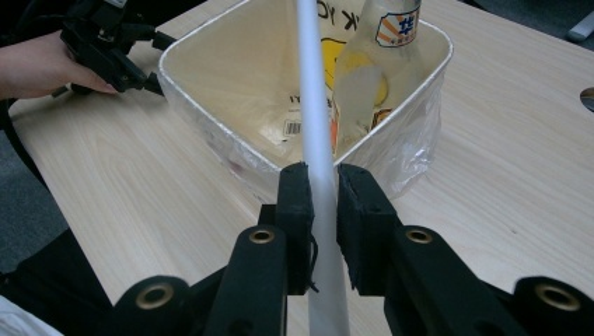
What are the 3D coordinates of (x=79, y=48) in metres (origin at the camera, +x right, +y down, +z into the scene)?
(-0.236, -0.130, 0.328)

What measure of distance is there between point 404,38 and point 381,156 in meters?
0.07

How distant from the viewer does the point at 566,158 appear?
0.31m

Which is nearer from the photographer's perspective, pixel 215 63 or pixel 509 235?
pixel 215 63

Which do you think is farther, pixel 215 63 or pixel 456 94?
pixel 456 94

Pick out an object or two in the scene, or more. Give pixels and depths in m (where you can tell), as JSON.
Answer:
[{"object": "white stick", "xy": [314, 119], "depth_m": 0.138}, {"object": "clear bottle", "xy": [371, 69]}]

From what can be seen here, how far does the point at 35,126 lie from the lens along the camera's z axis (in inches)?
15.10

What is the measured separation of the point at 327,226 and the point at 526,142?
0.33 meters

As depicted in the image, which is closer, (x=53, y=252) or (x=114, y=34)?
(x=114, y=34)

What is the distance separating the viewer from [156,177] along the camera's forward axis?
13.04 inches

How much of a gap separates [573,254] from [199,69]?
351mm

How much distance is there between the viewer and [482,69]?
387 mm

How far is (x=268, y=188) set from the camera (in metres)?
0.18

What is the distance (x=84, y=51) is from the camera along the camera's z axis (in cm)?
32.6

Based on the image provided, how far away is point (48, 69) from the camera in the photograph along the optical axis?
329 millimetres

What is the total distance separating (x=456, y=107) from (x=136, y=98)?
401mm

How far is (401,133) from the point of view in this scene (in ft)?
0.67

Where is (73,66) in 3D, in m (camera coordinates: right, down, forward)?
(-0.251, -0.114, 0.340)
